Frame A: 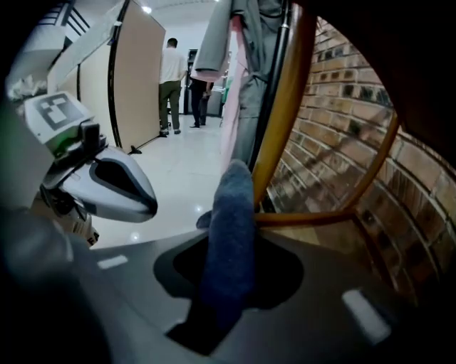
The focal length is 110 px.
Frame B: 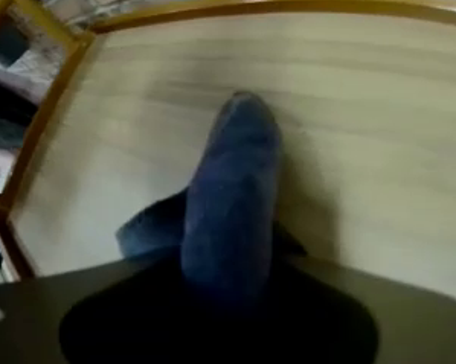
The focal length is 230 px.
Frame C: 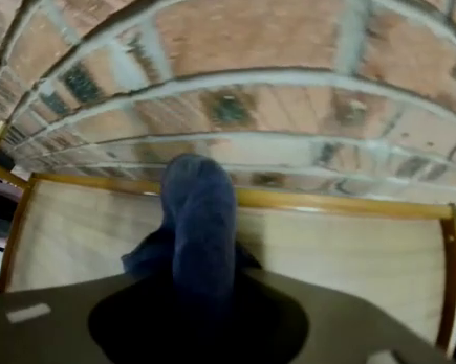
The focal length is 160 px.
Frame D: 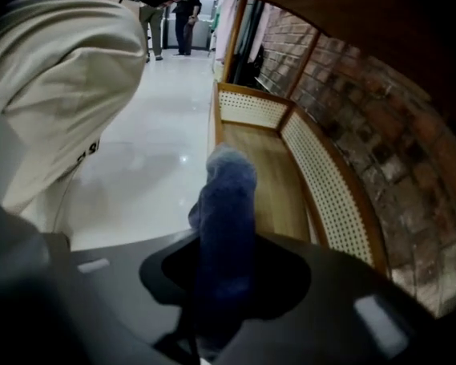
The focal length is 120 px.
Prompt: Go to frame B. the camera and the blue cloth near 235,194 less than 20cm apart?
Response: Yep.

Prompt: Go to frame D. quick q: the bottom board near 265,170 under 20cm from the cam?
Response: Nope.

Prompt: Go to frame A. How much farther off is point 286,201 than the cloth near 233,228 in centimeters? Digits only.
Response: 44.0

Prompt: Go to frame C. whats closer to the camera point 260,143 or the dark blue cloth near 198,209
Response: dark blue cloth near 198,209

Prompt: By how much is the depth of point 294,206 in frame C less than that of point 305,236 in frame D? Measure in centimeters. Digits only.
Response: 16.7

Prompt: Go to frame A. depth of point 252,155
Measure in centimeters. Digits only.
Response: 48.0

